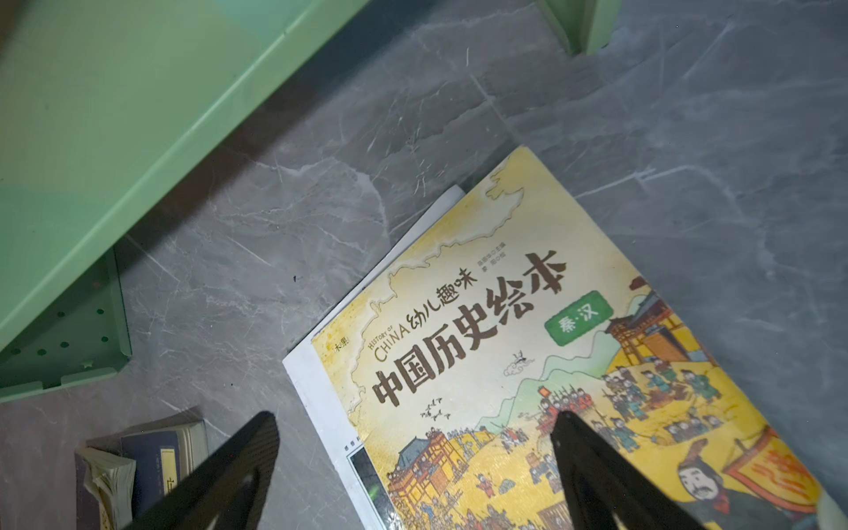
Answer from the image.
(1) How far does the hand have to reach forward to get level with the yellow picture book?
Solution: 7.9 cm.
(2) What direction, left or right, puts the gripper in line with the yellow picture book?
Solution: Right.
